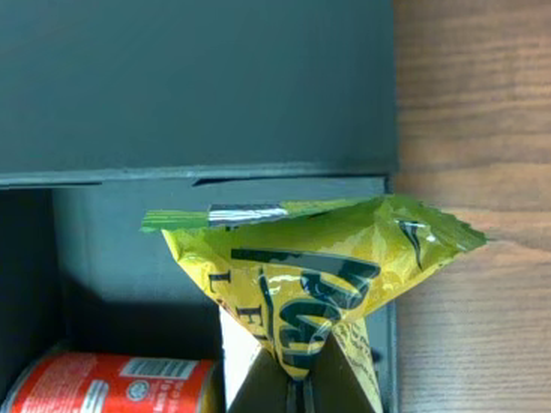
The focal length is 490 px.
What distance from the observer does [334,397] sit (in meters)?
0.069

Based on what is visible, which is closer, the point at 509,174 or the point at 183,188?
the point at 509,174

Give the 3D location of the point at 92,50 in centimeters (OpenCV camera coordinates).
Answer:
(-8.1, -6.9, 21.5)

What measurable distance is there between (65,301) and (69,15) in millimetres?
167

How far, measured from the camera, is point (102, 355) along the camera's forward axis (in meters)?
0.279

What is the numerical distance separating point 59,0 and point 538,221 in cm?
26.0

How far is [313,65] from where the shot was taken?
19.2cm

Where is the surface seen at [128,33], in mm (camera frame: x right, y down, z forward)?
(-65, -76, 214)

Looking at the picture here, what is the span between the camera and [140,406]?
241 mm

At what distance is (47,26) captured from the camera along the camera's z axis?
0.225 m

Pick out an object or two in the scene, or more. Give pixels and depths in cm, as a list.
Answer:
- yellow-green snack packet (305,275): 8.1 cm

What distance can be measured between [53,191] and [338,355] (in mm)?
257

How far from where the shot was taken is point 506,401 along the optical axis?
26.4 cm

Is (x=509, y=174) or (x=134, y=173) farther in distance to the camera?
(x=509, y=174)

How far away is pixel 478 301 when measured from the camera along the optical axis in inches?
10.17

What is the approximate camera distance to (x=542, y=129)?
0.781 ft

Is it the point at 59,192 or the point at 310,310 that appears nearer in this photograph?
the point at 310,310

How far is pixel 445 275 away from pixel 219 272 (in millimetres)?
204
